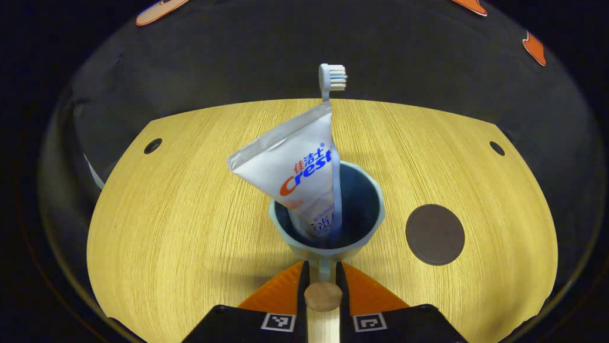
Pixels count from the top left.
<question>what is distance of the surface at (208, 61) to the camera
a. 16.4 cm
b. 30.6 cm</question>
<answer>b</answer>
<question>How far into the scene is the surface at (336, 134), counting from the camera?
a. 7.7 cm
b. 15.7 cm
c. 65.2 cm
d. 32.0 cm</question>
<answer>d</answer>
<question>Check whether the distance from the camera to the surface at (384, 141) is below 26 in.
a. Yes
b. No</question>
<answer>a</answer>
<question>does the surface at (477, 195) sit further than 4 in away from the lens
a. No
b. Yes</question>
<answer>b</answer>
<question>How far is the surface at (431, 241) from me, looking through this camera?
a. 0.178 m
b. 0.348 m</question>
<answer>a</answer>
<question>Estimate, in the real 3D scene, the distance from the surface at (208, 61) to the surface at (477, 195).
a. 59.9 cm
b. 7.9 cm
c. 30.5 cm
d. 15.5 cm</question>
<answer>a</answer>
